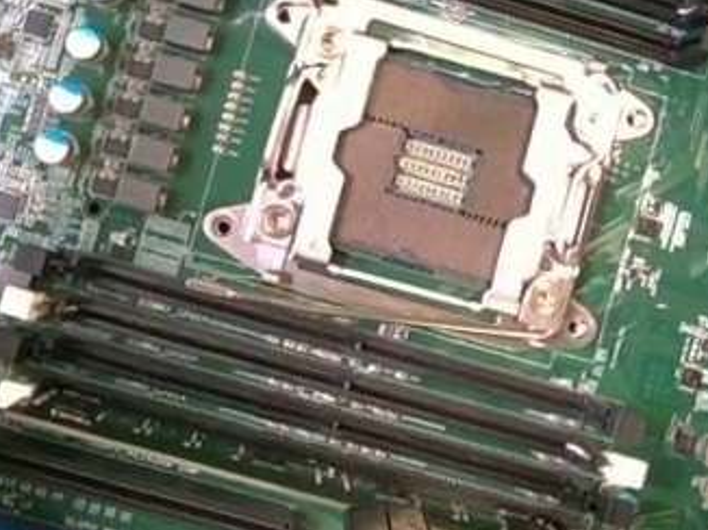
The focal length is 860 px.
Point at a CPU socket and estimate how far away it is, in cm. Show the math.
Pixel: (422, 168)
Opposite edges: (271, 131), (592, 218)
Size in the image = sqrt((592 - 271)^2 + (218 - 131)^2) = 333 px
Actual size: about 8.5 cm
Depth = focal length * actual size / size in the image = 860 * 8.5 / 333 = 22.0 cm
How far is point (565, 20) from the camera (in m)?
0.219
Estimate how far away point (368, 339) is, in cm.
21.7
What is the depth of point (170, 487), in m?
0.210
